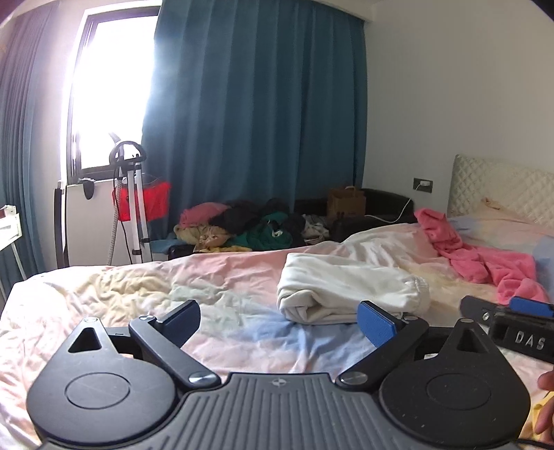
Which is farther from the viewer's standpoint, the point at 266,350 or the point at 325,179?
the point at 325,179

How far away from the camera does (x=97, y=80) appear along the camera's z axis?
1.282 m

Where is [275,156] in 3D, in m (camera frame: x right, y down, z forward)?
(-0.038, -0.630, 1.828)

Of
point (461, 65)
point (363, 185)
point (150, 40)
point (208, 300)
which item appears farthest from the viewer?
point (363, 185)

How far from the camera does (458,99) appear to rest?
115.2 centimetres

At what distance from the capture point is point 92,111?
4.454 feet

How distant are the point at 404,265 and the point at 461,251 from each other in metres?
0.310

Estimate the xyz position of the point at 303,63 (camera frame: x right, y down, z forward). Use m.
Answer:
(0.186, -1.436, 1.693)

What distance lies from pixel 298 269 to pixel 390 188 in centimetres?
156.3

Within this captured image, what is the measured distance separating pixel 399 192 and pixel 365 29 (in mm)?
1621

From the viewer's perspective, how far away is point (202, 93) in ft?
4.900

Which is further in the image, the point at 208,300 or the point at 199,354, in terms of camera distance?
the point at 208,300

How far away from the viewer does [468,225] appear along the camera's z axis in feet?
3.294

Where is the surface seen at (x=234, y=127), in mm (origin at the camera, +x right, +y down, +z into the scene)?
(-318, -807, 1658)

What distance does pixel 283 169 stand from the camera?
6.142ft

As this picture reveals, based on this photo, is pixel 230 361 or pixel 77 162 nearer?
pixel 230 361

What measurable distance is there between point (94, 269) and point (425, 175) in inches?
75.13

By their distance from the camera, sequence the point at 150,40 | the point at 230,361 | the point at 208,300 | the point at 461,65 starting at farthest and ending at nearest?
the point at 150,40, the point at 461,65, the point at 208,300, the point at 230,361

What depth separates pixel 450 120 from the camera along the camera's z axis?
4.133ft

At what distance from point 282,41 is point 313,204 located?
4.470ft

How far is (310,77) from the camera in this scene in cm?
173.8

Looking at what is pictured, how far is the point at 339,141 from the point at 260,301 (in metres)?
1.765

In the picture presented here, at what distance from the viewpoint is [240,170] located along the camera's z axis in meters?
1.762
